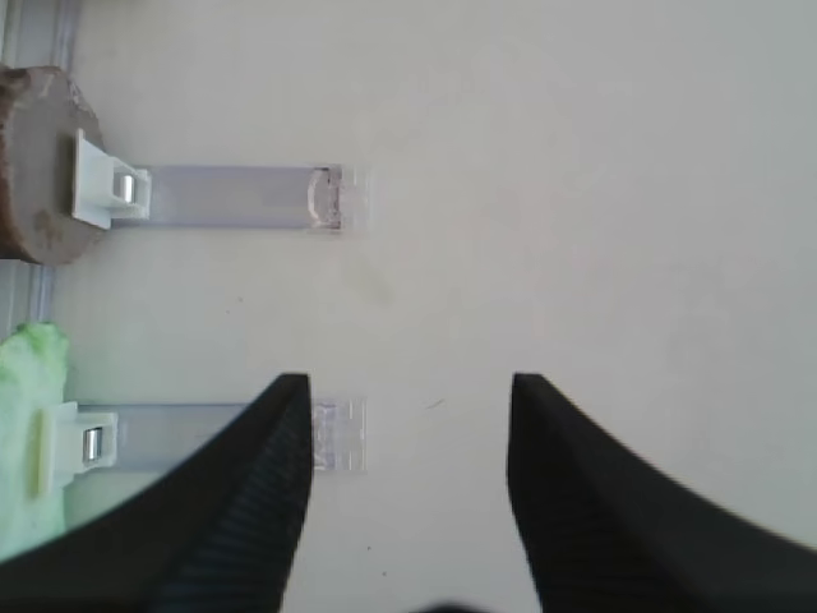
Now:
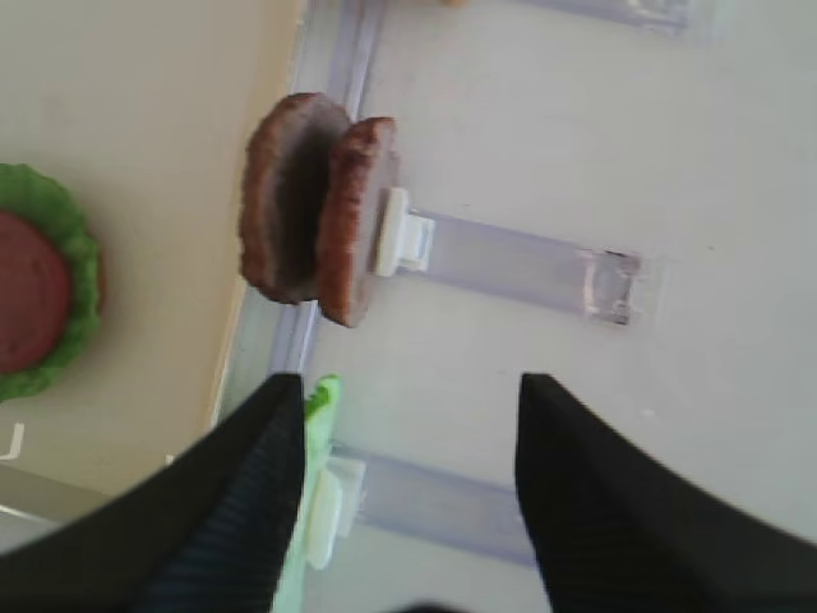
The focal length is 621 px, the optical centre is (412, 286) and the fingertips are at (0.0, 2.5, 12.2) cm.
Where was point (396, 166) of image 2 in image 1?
[92, 122]
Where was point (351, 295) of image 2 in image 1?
[17, 220]
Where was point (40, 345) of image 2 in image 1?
out of view
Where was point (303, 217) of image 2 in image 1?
out of view
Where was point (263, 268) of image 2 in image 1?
out of view
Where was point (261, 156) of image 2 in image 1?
out of view
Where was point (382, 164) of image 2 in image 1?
[49, 106]
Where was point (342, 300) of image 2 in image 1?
[11, 225]
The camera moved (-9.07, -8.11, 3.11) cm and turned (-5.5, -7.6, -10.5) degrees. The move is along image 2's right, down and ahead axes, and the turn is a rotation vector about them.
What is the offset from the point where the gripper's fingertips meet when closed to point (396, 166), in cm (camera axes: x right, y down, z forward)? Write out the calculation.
Match in image 1: (92, 122)
Lens distortion: small
Corrected for the turn = (92, 122) rotated by (5.5, 7.6, 10.5) degrees = (220, 20)
Shift in x = 220 - 396 = -176 px
Pixels from centre = 220 - 412 = -192 px
Depth = (focal length * move right - pixels from centre * move ahead) / shift = (621 * (-9.07) - (-192) * 3.11) / (-176) = (-5632.47 - (-597.12)) / (-176) = -5035.35 / (-176) = 28.6 cm
Right of the camera = (x - centre x) * depth / focal length = (396 - 412) * 28.6 / 621 = -0.7 cm
Down from the camera = (y - centre y) * depth / focal length = (166 - 286) * 28.6 / 621 = -5.5 cm
Offset = (right, down, depth) - fingertips = (-0.7, -5.5, 28.6) - (0.0, 2.5, 12.2) = (-0.7, -8.0, 16.4) cm
Between the fingers? no
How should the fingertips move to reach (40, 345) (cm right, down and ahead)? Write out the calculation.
Match in image 1: out of view, so can't triangulate
Depth by eye ≈ 30.0 cm
Right of the camera ≈ -17.7 cm
Down from the camera ≈ 2.8 cm
Offset = (right, down, depth) - fingertips = (-17.7, 2.8, 30.0) - (0.0, 2.5, 12.2) = (-17.7, 0.3, 17.8) cm
Between the fingers? no
